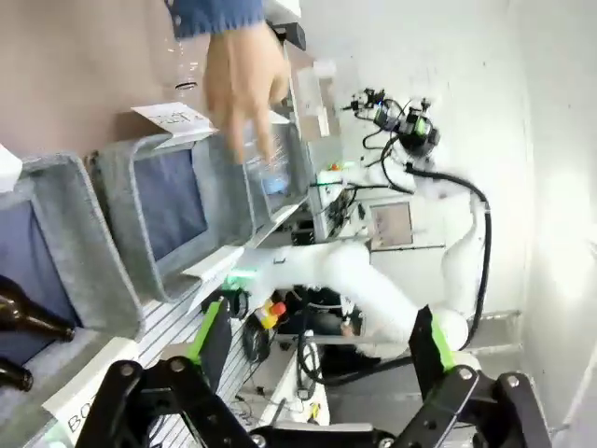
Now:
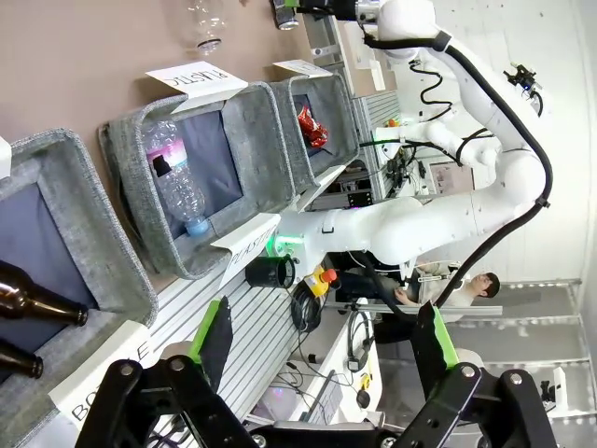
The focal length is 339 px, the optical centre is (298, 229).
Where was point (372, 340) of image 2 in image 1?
[319, 371]
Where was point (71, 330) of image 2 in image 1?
[57, 346]
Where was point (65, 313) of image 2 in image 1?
[54, 328]
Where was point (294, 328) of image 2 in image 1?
[246, 358]
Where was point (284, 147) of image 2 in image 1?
[247, 186]
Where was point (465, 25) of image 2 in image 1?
[409, 74]
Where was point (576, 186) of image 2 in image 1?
[513, 223]
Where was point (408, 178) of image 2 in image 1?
[348, 219]
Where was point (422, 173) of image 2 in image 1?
[361, 214]
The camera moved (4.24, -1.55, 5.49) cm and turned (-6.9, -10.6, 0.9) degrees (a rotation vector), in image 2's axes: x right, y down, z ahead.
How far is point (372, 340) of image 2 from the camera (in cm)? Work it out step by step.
Same point in image 1: (319, 371)
Lens distortion: too large to triangulate
Estimated depth ~ 128.7 cm
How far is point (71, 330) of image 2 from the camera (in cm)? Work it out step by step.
Same point in image 1: (57, 346)
Lens distortion: too large to triangulate
Estimated depth ~ 31.9 cm
